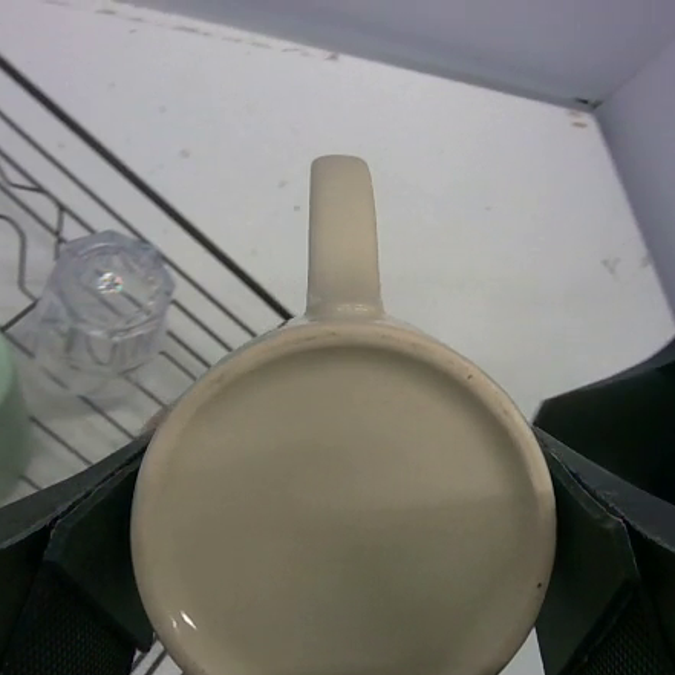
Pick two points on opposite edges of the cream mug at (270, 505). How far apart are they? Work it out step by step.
Actual size ≈ 6.7 cm
Endpoints: (139, 588), (481, 373)
Size in pixels = √((481 − 139)² + (588 − 373)²) = 404 px
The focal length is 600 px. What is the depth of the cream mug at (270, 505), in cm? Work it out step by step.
Distance = focal length × actual size ÷ size in pixels = 600 × 6.7 ÷ 404 = 10.0 cm
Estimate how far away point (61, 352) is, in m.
0.350
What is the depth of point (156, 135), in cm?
50.3
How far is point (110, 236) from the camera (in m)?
0.335
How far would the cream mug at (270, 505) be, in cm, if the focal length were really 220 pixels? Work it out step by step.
Distance = focal length × actual size ÷ size in pixels = 220 × 6.7 ÷ 404 = 3.6 cm
